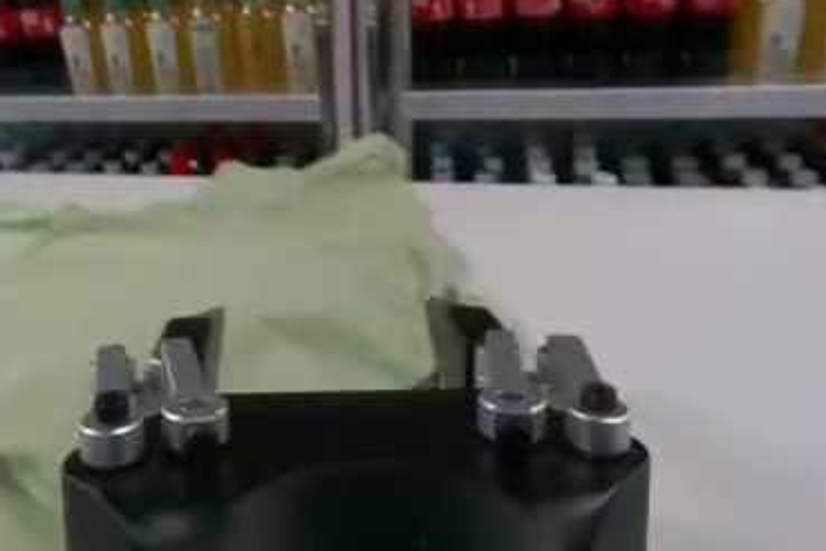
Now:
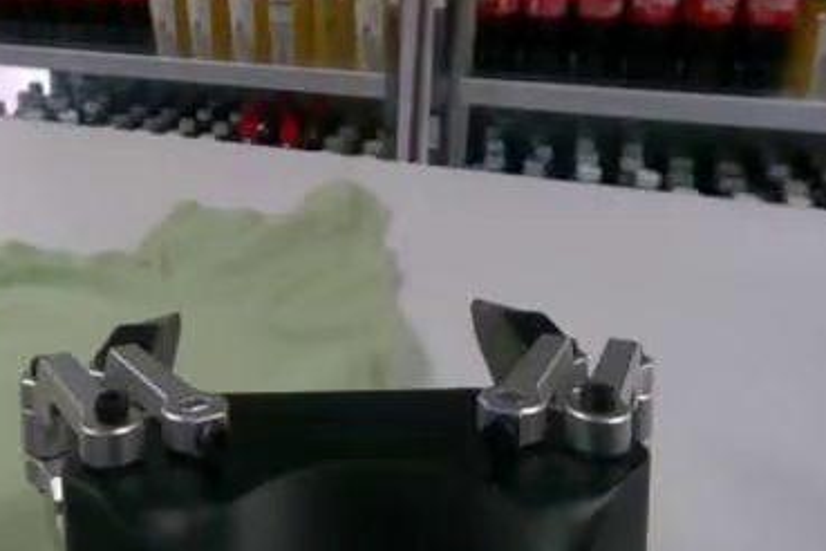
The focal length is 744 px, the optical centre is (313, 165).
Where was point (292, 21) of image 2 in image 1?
[216, 46]
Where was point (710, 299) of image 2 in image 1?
[721, 311]
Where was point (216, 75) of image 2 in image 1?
[141, 111]
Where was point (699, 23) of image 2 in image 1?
[641, 14]
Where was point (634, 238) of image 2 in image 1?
[619, 247]
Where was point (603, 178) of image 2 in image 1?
[559, 182]
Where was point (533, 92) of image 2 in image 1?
[478, 101]
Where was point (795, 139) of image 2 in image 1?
[747, 128]
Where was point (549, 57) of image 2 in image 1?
[491, 62]
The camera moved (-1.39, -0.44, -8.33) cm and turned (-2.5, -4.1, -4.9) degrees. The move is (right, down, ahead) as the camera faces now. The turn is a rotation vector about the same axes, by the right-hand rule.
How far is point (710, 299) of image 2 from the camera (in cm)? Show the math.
Same point in image 1: (721, 311)
Lens distortion: small
Without the rotation = (721, 311) rotated by (2.5, 4.1, 4.9) degrees = (776, 321)
Shift in x = 776 - 710 = 66 px
Pixels from centre = 776 - 313 = 463 px
Depth = (focal length · move right - pixels from centre · move ahead) / shift = (744 · (-1.39) - 463 · (-8.33)) / 66 = (-1034.16 - (-3856.79)) / 66 = 2822.63 / 66 = 42.8 cm
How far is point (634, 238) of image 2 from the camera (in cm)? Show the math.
Same point in image 1: (619, 247)
Lens distortion: small
Without the rotation = (619, 247) rotated by (2.5, 4.1, 4.9) degrees = (674, 245)
Shift in x = 674 - 634 = 40 px
Pixels from centre = 674 - 313 = 361 px
Depth = (focal length · move right - pixels from centre · move ahead) / shift = (744 · (-1.39) - 361 · (-8.33)) / 40 = (-1034.16 - (-3007.13)) / 40 = 1972.97 / 40 = 49.3 cm
